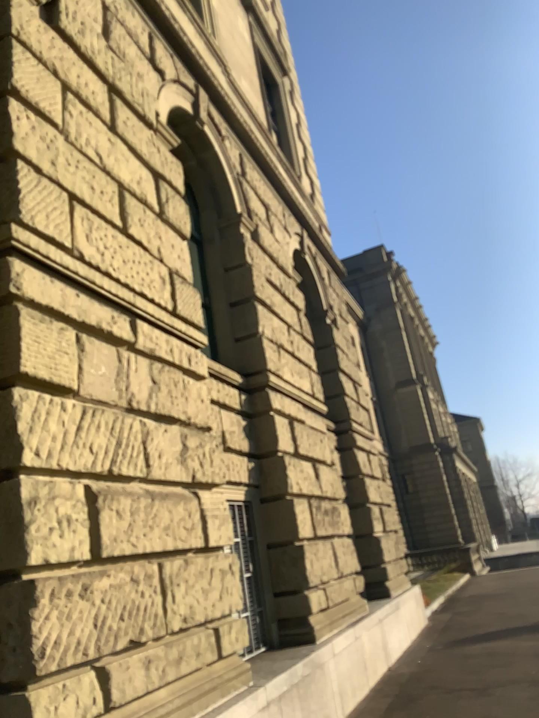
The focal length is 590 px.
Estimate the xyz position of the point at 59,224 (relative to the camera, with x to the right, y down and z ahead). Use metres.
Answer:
(-1.42, -0.86, 3.98)

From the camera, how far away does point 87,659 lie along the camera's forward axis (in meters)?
3.12

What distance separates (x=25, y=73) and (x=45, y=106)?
24cm

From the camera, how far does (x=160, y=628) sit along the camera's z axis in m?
3.76

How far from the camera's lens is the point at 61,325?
12.2ft

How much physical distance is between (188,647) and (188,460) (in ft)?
4.49

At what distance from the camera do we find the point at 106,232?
4566 mm

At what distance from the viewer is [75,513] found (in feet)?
11.1

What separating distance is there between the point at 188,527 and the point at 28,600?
1.67m

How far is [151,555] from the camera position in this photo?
13.0ft

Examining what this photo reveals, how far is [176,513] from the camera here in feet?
14.4

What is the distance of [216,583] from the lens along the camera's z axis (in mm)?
4691

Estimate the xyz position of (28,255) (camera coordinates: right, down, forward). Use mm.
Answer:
(-1460, -585, 3580)

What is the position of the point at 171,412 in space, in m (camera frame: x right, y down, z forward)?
(-0.78, 0.49, 4.73)

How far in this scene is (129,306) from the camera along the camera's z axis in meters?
4.59
